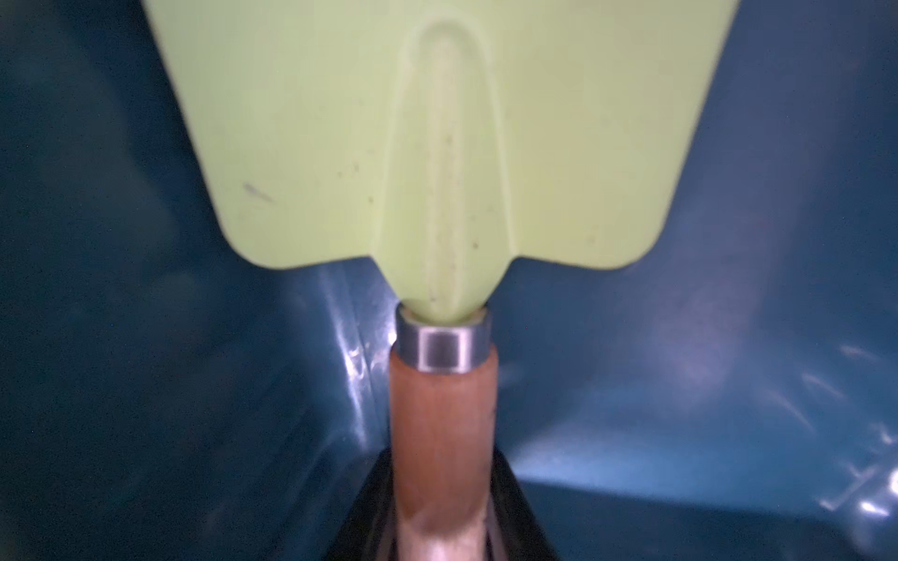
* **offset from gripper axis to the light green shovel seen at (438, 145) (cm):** left 0.1, up 8.4
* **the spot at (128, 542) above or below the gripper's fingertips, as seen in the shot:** below
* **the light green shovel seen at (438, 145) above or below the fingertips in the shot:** above
